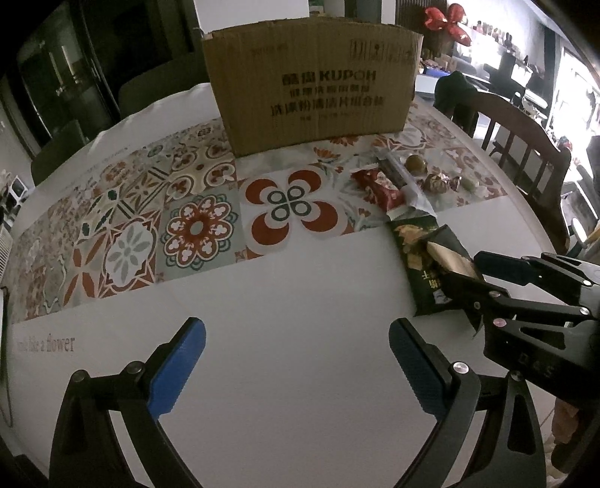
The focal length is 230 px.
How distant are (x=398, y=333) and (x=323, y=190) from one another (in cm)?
15.6

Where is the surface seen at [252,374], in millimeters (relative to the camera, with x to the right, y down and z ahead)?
(-31, 81, 141)

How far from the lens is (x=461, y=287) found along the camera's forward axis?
0.127m

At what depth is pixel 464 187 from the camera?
211mm

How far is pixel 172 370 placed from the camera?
7.3cm

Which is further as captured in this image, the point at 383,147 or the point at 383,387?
the point at 383,147

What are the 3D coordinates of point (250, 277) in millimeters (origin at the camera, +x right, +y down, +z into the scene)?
(-36, 18, 177)

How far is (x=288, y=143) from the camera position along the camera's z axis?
0.826 feet

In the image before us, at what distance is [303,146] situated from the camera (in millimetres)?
254

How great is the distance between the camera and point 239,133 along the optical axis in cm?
22.1

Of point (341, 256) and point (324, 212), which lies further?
point (324, 212)

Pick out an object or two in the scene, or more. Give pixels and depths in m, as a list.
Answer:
- patterned tile runner [194,229]: 0.206 m

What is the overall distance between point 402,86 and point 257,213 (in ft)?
0.746

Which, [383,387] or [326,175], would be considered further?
[326,175]

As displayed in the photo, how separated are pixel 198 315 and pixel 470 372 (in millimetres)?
176

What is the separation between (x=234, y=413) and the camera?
127 millimetres

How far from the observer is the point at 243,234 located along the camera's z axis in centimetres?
19.8

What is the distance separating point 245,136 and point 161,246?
147mm
